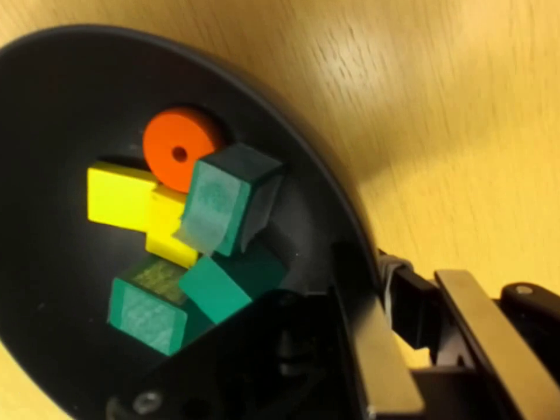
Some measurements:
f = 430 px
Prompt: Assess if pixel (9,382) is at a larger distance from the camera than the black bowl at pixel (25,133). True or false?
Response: True.

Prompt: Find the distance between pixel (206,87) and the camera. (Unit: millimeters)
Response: About 154 mm.

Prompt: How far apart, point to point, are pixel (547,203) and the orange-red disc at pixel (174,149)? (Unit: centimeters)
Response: About 19.5 cm.

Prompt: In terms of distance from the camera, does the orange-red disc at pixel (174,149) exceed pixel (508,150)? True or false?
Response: False.

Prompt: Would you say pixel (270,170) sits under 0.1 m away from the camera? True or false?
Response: False.

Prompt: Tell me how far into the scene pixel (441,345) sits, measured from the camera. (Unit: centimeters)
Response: About 10.6 cm.

